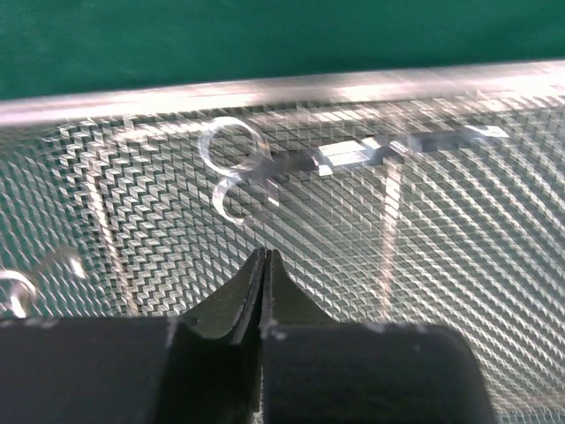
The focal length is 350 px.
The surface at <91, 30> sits 15 cm from the camera.
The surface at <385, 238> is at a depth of 19 cm.
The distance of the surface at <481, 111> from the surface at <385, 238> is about 8 cm.
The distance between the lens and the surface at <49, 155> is 17 cm.
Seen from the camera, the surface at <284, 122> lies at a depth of 16 cm.
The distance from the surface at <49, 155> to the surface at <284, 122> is 12 cm.
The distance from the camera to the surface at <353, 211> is 18 cm.
